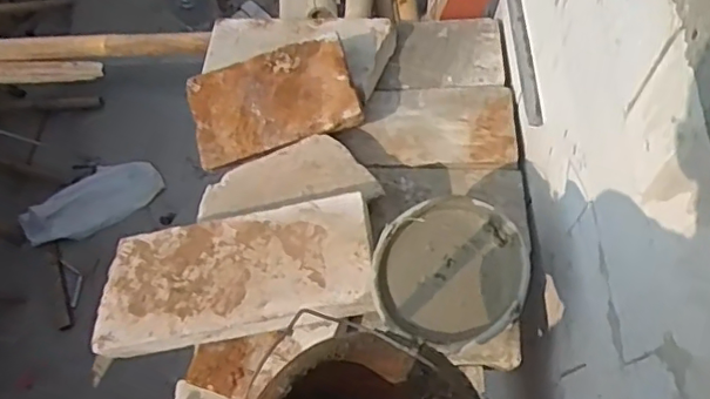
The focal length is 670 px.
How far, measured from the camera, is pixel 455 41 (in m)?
1.680

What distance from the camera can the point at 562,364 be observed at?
132.0 centimetres

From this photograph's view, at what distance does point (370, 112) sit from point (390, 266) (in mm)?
559

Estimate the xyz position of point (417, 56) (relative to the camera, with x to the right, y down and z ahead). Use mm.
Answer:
(156, -358, 1661)

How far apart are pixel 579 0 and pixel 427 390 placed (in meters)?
0.700

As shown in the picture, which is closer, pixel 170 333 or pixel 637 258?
pixel 637 258

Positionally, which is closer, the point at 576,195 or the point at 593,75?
the point at 593,75

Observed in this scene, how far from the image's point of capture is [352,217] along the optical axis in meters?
1.194

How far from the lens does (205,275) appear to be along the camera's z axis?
1219mm

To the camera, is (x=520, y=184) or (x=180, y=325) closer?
(x=180, y=325)

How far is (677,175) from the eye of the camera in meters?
0.704

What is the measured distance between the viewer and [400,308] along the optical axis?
3.699ft

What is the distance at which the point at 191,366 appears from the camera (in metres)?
1.231

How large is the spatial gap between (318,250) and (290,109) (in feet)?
1.353

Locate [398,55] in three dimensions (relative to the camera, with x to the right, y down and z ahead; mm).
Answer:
(109, -360, 1662)

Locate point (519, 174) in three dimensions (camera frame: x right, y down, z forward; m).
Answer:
(0.376, -0.058, 1.512)

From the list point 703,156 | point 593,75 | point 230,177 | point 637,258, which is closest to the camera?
point 703,156

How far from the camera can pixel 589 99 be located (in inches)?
40.34

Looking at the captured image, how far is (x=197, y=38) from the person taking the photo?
2.206m

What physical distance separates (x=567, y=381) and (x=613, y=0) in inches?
29.64

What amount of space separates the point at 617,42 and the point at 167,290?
0.849 meters

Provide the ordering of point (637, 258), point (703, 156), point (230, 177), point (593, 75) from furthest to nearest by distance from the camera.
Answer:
point (230, 177)
point (593, 75)
point (637, 258)
point (703, 156)

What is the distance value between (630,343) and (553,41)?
58.1 cm
